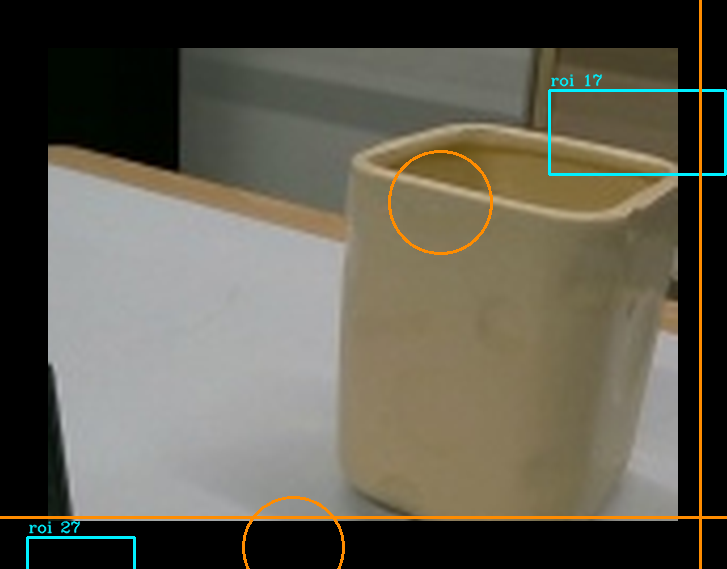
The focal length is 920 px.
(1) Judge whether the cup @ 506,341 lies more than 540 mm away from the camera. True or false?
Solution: False
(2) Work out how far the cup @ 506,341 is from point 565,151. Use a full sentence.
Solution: Taking depth into account, the cup @ 506,341 and point 565,151 are 88 mm apart.
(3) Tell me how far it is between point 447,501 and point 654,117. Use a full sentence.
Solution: The estimated distance from point 654,117 to point 447,501 is 1285 mm.
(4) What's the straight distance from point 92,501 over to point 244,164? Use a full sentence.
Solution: A string stretched from point 92,501 to point 244,164 would measure 1668 mm.
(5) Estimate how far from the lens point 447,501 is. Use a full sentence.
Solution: Point 447,501 has a depth from the camera of 263 mm.
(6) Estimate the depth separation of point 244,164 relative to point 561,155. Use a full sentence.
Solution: Taking point 561,155 as the reference, point 244,164 is farther away by 1619 mm.
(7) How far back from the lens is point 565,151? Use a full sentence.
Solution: Relative to the camera, point 565,151 sits at a depth of 295 mm.
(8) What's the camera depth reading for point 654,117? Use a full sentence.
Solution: The depth of point 654,117 is 1430 mm.
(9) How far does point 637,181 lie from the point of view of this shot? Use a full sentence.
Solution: The camera is separated from point 637,181 by 281 mm.
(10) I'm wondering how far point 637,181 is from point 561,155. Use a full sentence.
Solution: The estimated distance from point 637,181 to point 561,155 is 27 mm.
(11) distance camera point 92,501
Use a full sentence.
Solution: Point 92,501 lies at roughly 283 mm from the camera.
